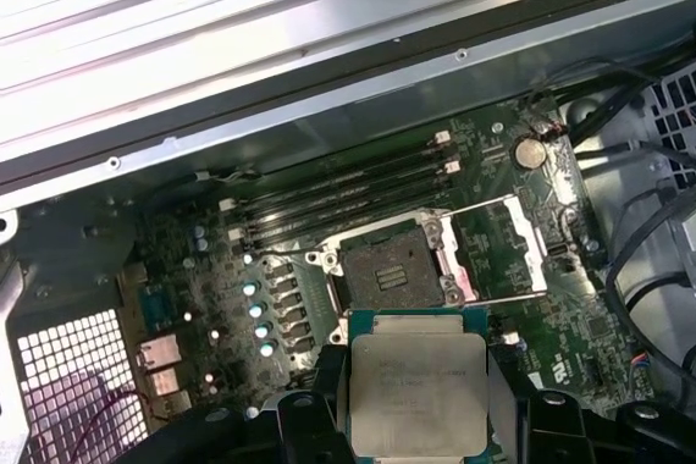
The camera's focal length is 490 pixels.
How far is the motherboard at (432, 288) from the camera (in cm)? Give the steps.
Physical size: about 30.3 cm
Edge pixels: (141, 361), (604, 246)
Apparent size = sqrt((604 - 141)^2 + (361 - 246)^2) = 477 px
Distance from the camera = focal length * physical size / apparent size = 490 * 30.3 / 477 = 31.1 cm
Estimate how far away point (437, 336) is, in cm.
15.4
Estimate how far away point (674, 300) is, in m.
0.33
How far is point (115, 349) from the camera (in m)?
0.28
